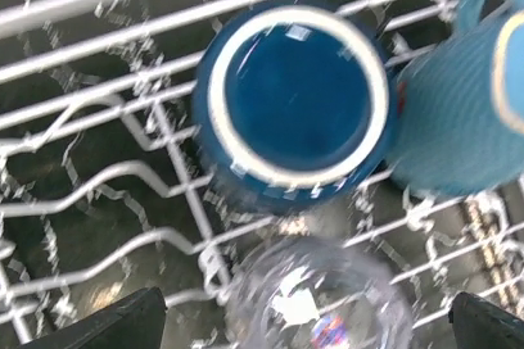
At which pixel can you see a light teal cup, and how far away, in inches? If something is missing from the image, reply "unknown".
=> (507,95), 7.5 inches
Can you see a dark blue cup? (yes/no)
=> Yes
